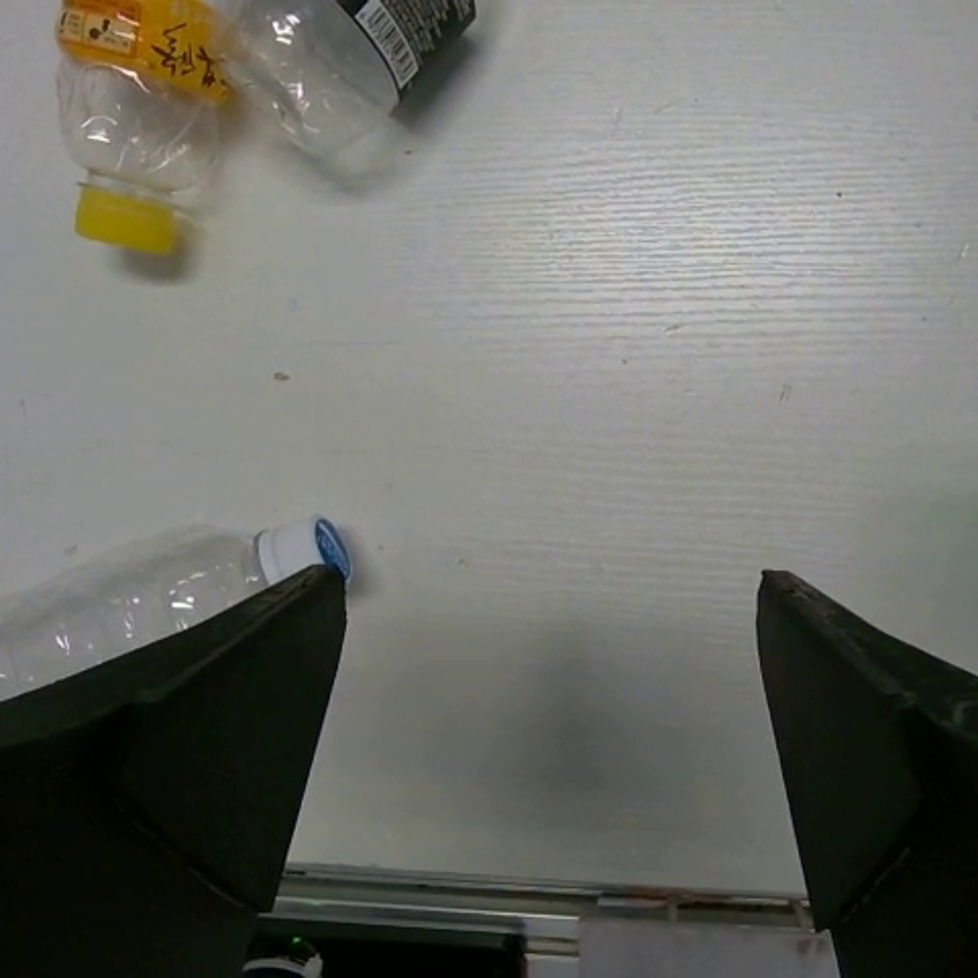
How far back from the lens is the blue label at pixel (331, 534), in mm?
298 mm
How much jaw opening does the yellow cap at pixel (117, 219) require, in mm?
19 mm
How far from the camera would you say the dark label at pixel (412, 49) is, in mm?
267 mm
